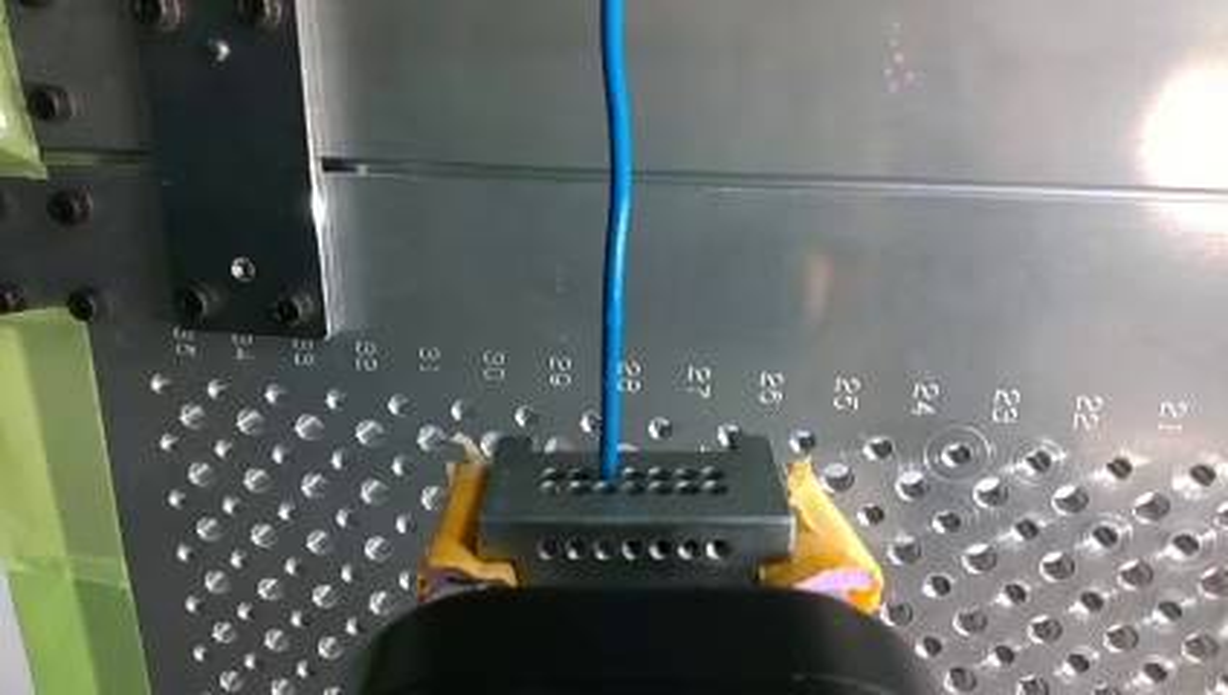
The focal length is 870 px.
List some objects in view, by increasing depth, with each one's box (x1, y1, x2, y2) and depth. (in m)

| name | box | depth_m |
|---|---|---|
| black metal bracket | [130, 0, 336, 339] | 0.252 |
| black screw | [26, 84, 72, 122] | 0.254 |
| black screw | [272, 292, 313, 327] | 0.255 |
| black screw | [174, 284, 220, 321] | 0.256 |
| green tape | [0, 3, 46, 180] | 0.260 |
| black screw | [49, 191, 93, 226] | 0.264 |
| black screw | [67, 287, 107, 321] | 0.272 |
| black screw | [0, 284, 26, 316] | 0.275 |
| green tape | [0, 310, 148, 695] | 0.305 |

